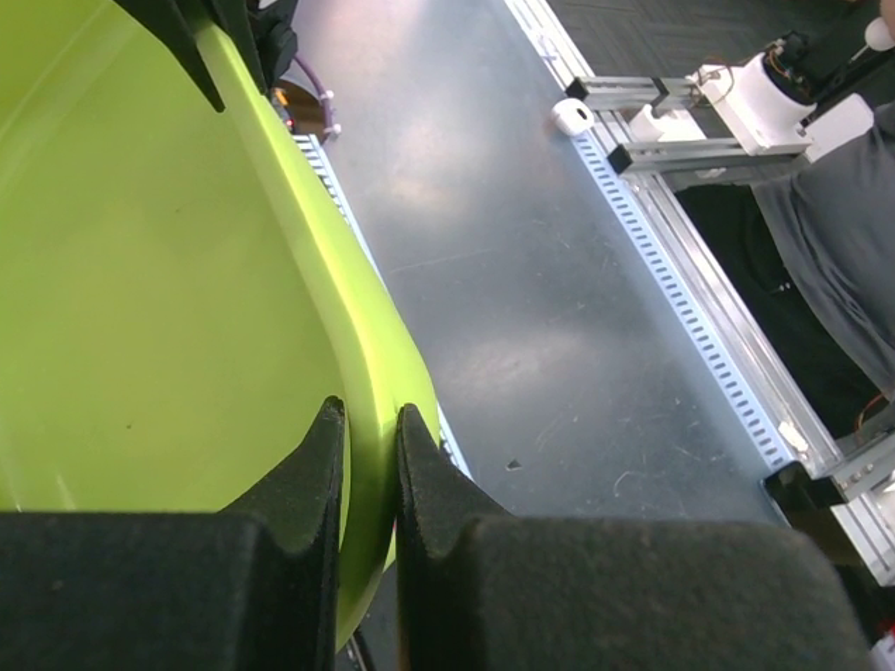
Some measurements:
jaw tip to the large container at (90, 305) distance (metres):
0.15
